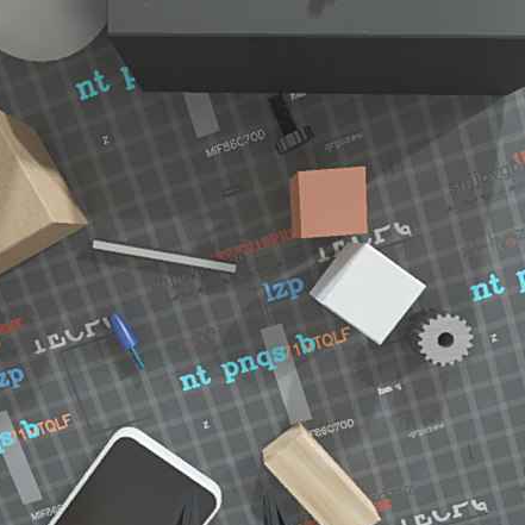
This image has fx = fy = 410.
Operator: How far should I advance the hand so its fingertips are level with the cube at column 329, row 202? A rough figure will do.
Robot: about 0.08 m
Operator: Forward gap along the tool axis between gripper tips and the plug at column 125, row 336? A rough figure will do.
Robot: about 0.10 m
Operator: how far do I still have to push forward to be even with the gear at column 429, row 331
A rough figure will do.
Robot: about 0.09 m
